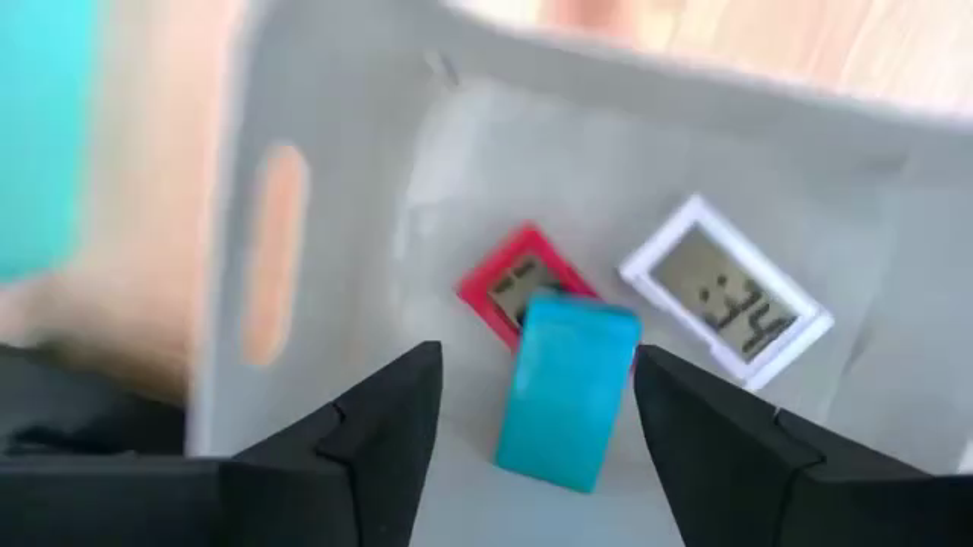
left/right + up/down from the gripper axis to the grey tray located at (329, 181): 70 millimetres left / 27 millimetres up
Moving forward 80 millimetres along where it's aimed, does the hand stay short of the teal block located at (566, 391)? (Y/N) N
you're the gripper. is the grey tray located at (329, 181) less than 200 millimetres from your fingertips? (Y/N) Y
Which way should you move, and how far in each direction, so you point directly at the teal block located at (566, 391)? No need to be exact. 13 millimetres right / 30 millimetres down
